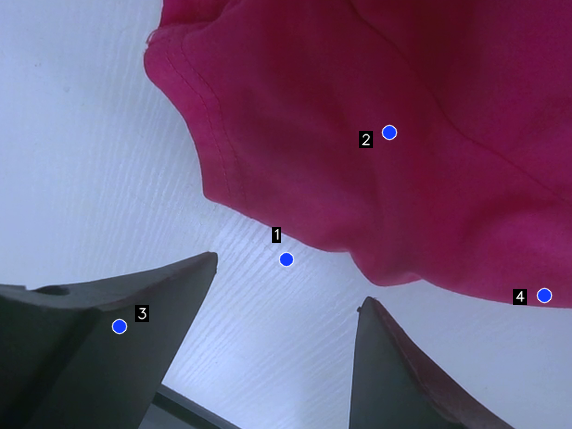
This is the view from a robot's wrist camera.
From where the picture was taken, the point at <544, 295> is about 6.1 in away.
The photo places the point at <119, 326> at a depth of 3.1 in.
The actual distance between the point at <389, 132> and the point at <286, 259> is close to 4.1 in.
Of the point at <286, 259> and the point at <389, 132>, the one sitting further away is the point at <286, 259>.
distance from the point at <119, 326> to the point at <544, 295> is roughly 6.9 in
